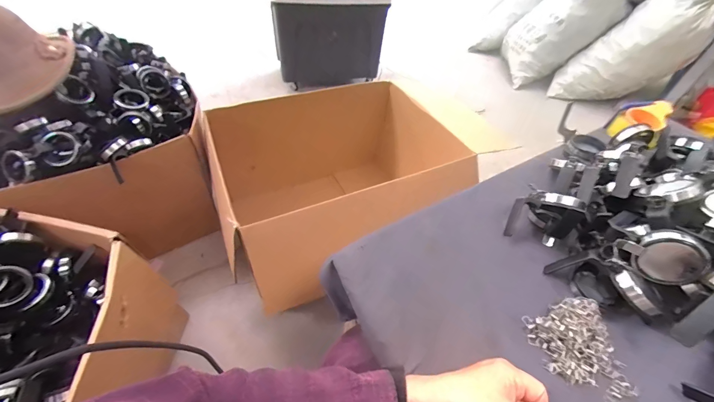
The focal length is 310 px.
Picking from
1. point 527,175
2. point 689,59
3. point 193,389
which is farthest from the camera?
point 689,59

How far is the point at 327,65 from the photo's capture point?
1.643 m

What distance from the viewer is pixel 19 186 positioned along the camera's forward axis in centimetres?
61.1

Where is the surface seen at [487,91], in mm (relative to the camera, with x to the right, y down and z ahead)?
(841, -706, 1968)

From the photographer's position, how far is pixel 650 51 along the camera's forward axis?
1502mm

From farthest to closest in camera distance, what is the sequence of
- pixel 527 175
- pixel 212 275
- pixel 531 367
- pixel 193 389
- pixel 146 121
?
pixel 212 275
pixel 146 121
pixel 527 175
pixel 531 367
pixel 193 389

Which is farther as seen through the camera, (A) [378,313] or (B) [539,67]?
(B) [539,67]

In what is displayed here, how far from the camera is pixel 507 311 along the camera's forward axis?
41.2 centimetres

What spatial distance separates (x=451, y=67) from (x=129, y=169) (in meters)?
1.999

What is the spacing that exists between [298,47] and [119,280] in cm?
133.0

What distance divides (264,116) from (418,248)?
26.05 inches

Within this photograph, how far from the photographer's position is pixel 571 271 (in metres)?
0.440

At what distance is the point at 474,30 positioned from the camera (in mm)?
2181

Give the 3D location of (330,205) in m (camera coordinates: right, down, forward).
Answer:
(-0.058, 0.010, 0.673)

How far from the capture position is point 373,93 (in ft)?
3.681

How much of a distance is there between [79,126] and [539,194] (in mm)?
911

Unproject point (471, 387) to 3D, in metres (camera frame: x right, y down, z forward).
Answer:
(0.100, 0.163, 0.268)

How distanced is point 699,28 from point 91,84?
7.382 feet

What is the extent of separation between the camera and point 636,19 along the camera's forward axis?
1.539m

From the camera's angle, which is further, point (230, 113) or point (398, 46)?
point (398, 46)

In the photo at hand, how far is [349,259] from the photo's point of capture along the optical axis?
17.77 inches

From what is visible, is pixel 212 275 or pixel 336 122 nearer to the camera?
pixel 212 275

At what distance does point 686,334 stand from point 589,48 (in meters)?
1.959
